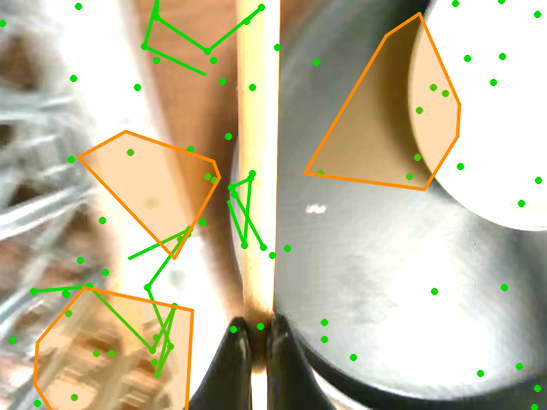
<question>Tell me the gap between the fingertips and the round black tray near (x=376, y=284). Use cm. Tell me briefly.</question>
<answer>About 19.0 centimeters straight-line.</answer>
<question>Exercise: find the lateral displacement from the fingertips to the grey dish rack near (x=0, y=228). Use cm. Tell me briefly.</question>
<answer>For the grey dish rack near (x=0, y=228): 16.2 centimeters left.</answer>
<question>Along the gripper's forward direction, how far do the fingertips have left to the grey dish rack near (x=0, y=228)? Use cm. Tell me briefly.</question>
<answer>12.6 centimeters along the approach axis.</answer>
